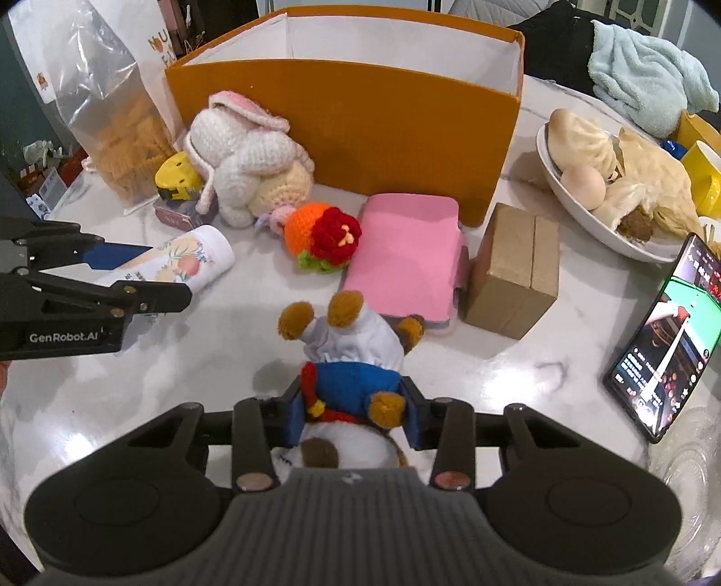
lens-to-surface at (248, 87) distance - 21.1 centimetres.
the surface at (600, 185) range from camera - 20.9 centimetres.
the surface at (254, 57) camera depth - 30.9 centimetres.
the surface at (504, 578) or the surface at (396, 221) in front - The surface at (504, 578).
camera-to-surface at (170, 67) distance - 21.6 centimetres.
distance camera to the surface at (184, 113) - 25.6 centimetres.
